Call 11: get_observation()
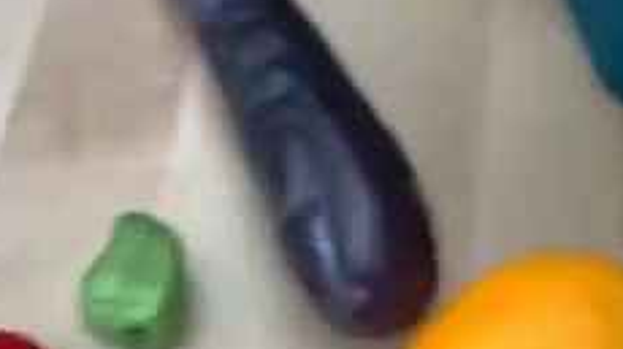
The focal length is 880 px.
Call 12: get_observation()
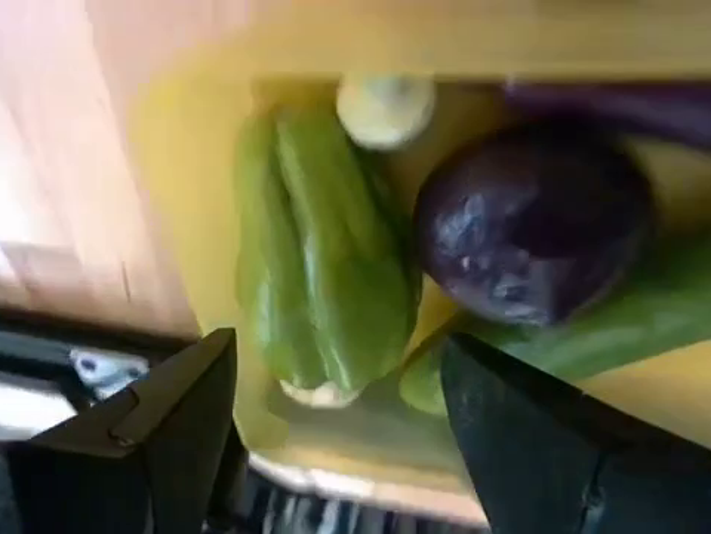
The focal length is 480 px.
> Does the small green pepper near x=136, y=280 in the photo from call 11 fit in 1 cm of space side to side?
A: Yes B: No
B
